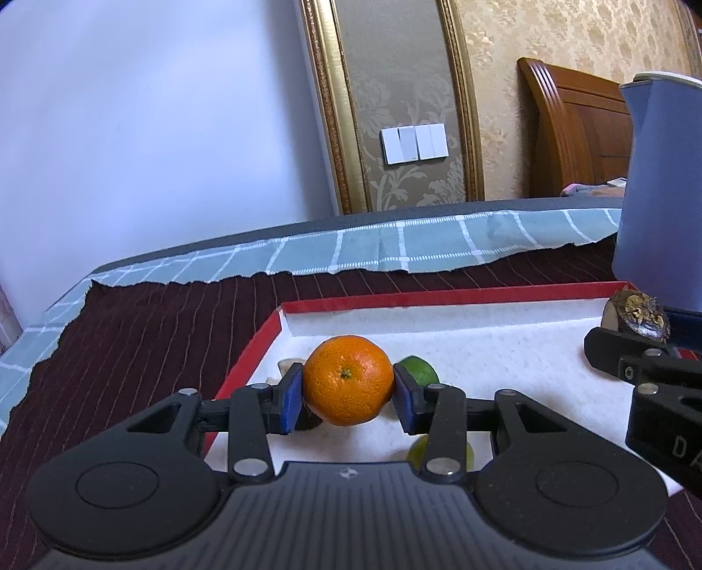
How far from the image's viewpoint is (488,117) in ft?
2.65

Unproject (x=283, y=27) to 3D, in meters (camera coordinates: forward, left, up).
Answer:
(0.629, 0.165, 0.675)

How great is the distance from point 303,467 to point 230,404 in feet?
0.15

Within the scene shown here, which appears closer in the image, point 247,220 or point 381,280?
point 381,280

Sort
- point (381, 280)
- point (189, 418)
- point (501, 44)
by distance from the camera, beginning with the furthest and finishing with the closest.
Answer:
point (501, 44)
point (381, 280)
point (189, 418)

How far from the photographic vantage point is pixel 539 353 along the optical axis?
0.21m

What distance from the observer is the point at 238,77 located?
0.68 metres

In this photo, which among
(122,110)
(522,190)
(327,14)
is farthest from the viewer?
(522,190)

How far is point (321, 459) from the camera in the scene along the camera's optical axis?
7.00 inches

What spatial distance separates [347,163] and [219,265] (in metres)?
0.41

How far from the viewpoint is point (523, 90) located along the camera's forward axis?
0.78m

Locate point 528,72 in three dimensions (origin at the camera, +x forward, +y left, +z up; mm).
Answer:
(723, -546, 665)

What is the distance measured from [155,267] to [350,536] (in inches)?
25.09

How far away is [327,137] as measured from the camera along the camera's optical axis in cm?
70.3

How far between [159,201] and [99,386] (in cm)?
67.5

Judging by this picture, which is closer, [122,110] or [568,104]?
[122,110]

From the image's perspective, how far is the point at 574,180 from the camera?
0.78 metres

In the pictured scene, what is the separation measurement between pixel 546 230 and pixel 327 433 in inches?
15.89

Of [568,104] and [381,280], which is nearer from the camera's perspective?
[381,280]

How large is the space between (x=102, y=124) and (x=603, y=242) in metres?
1.14

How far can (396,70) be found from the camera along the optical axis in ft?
2.20

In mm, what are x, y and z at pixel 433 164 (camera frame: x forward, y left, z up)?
(792, -220, 329)

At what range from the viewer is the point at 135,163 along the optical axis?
28.16 inches
